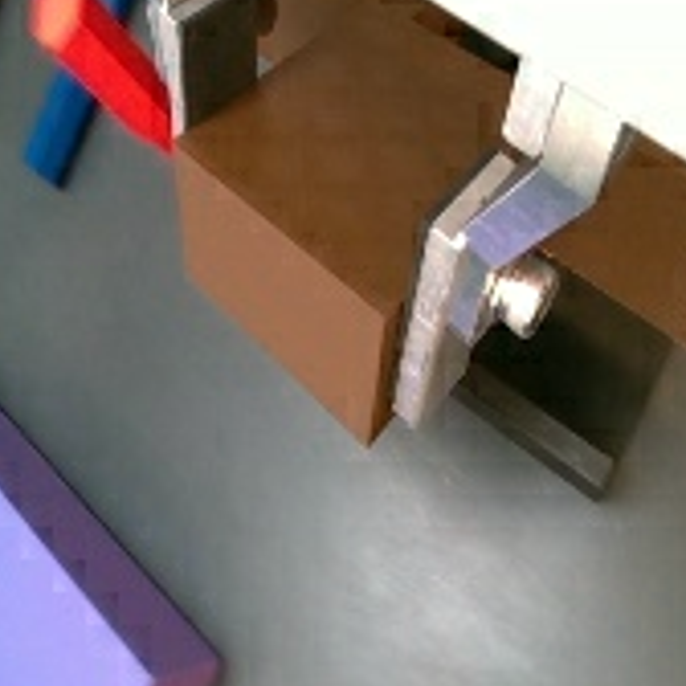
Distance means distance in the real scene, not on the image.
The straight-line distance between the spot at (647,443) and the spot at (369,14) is 13.8 centimetres.
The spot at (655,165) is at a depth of 16.3 centimetres.
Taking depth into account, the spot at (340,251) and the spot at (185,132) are 4.9 centimetres apart.
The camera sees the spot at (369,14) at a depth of 19.1 centimetres.
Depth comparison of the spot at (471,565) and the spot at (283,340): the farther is the spot at (471,565).
